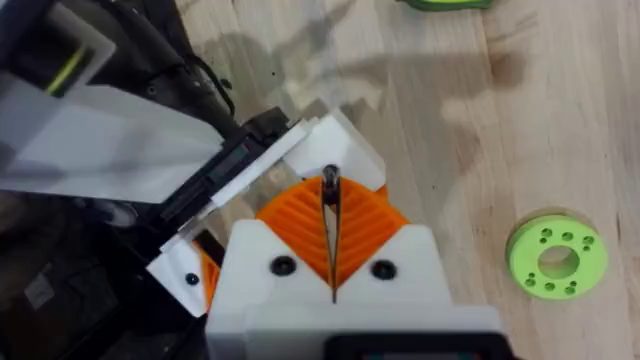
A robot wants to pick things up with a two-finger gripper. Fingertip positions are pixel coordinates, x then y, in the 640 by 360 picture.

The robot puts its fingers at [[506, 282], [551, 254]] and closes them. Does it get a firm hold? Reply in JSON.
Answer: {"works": true}

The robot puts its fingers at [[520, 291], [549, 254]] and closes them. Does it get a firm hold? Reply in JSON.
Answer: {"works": true}

